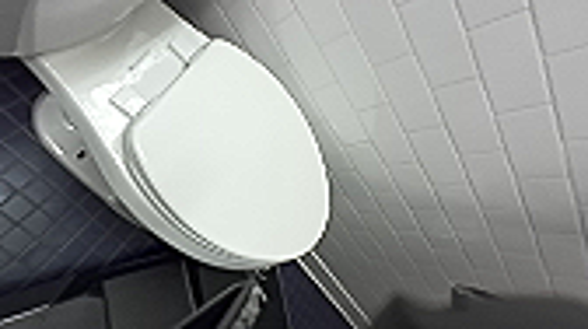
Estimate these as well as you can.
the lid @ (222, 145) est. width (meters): 0.416
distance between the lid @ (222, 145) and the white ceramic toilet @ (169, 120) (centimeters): 9.6
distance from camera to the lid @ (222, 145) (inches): 21.3
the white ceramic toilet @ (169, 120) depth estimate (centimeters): 48.2
